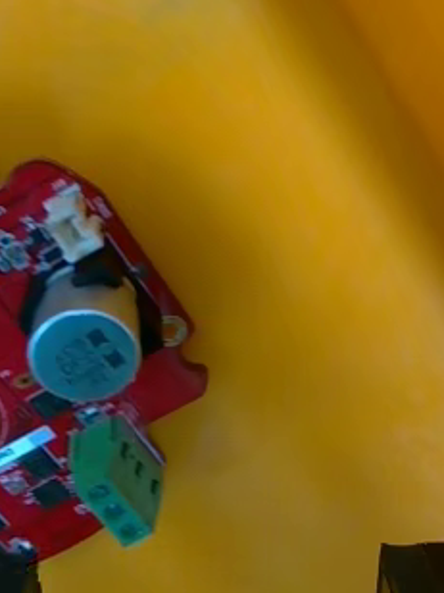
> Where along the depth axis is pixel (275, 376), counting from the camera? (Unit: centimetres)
13.9 centimetres
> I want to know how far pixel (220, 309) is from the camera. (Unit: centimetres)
13.4 centimetres
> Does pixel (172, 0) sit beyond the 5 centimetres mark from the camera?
yes
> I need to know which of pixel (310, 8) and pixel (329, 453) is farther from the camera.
pixel (329, 453)
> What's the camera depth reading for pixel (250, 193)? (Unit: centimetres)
12.6 centimetres
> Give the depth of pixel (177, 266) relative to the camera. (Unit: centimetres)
13.0 centimetres
